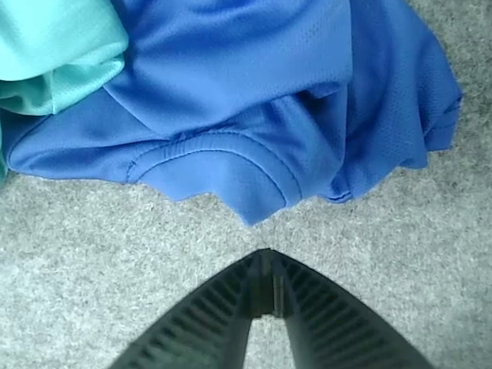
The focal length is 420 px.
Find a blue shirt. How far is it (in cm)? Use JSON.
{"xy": [269, 75], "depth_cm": 14.7}
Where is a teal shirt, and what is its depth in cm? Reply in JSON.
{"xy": [48, 42], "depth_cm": 14.3}
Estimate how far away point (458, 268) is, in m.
0.195
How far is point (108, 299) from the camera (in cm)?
22.1
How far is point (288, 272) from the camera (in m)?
0.120
